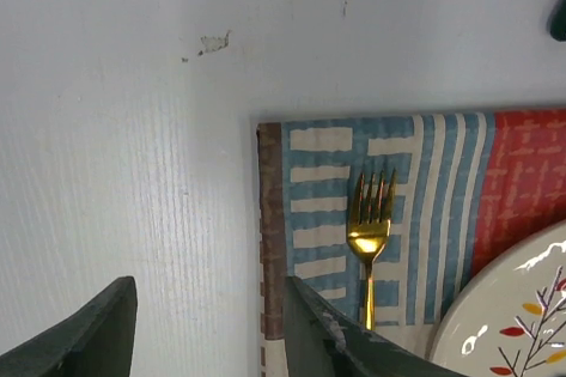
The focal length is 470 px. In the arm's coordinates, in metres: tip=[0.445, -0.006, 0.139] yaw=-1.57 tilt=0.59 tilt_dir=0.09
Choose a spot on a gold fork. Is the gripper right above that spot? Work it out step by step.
Gold fork: at (370, 213)
Spot straight below the gripper: (222, 197)
Gap right in the image ~ 0.082 m
Gap up in the image ~ -0.008 m
Image right, in the arm's axes = (cos(yaw), sin(yaw)) = (cos(-1.57), sin(-1.57)) = (0.001, -1.000)
Image up, in the arm's axes = (-sin(yaw), cos(yaw)) = (1.000, 0.001)
Move = gap right * image right + gap up * image up = 0.082 * (0.001, -1.000) + (-0.008) * (1.000, 0.001) = (-0.008, -0.082) m
Goal = tip + move = (0.445, -0.006) + (-0.008, -0.082) = (0.437, -0.088) m
Distance to move = sqrt((-0.008)**2 + (-0.082)**2) = 0.082 m
Lined up (within 0.02 m)? 0.082 >= 0.02, so no
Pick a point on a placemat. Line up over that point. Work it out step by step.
Placemat: at (485, 180)
Spot straight below the gripper: (222, 197)
Gap right in the image ~ 0.141 m
Gap up in the image ~ 0.011 m
Image right, in the arm's axes = (cos(yaw), sin(yaw)) = (cos(-1.57), sin(-1.57)) = (0.001, -1.000)
Image up, in the arm's axes = (-sin(yaw), cos(yaw)) = (1.000, 0.001)
Move = gap right * image right + gap up * image up = 0.141 * (0.001, -1.000) + 0.011 * (1.000, 0.001) = (0.011, -0.141) m
Goal = tip + move = (0.445, -0.006) + (0.011, -0.141) = (0.456, -0.147) m
Distance to move = sqrt(0.011**2 + (-0.141)**2) = 0.141 m
Lined up before the move (within 0.02 m)? 0.141 >= 0.02, so no
